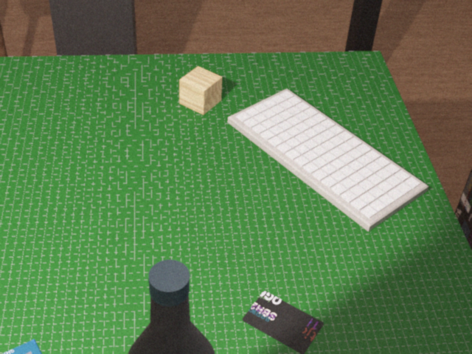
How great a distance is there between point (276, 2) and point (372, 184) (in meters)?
2.213

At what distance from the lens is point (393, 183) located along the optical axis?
101.2 centimetres

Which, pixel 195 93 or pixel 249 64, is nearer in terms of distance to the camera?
pixel 195 93

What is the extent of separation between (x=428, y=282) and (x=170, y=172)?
39.5 cm

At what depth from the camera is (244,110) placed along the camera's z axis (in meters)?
1.124

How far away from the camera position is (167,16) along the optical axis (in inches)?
116.13

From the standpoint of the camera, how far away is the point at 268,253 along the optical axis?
0.924m

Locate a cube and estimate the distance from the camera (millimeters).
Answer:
[200, 90], 1104 millimeters

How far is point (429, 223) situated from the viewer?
980mm

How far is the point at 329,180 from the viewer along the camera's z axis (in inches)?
39.74

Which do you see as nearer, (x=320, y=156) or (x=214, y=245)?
(x=214, y=245)

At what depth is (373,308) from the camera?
867mm

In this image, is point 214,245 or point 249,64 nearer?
point 214,245

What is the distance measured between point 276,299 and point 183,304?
1.210ft

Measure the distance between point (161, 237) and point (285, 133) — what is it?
27.6 cm

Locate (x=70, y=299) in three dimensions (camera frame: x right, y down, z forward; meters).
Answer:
(-0.203, 0.150, 0.854)

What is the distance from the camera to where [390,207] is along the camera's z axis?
97.9cm

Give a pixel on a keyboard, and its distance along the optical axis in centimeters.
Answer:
[329,158], 104.4 centimeters

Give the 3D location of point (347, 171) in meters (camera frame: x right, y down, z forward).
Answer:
(0.164, -0.008, 1.025)
